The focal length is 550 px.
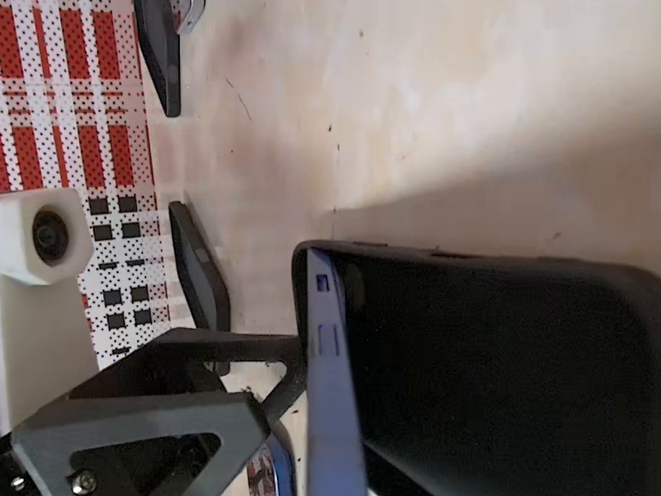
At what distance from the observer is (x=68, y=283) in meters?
0.217

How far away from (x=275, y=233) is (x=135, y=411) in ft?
0.378

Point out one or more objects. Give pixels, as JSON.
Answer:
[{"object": "blue-edged phone", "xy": [336, 481]}, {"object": "open black phone case", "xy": [520, 440]}]

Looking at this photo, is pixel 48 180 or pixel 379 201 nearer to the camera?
pixel 379 201

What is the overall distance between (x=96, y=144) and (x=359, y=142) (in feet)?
1.966

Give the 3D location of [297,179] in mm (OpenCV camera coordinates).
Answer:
(-13, -25, 229)

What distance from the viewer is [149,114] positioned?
24.39 inches

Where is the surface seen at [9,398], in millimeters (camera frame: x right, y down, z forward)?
(-113, 50, 189)

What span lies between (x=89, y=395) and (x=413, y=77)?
15.6 cm

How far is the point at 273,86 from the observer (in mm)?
245

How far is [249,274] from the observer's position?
1.037ft

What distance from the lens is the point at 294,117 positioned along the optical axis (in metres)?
0.226

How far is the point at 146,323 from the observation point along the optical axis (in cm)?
74.7

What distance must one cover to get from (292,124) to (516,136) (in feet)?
0.419

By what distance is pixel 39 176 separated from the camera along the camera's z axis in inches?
26.39

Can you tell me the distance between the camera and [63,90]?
2.196ft

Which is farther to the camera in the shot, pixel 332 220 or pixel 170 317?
pixel 170 317

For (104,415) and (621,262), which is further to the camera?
(104,415)
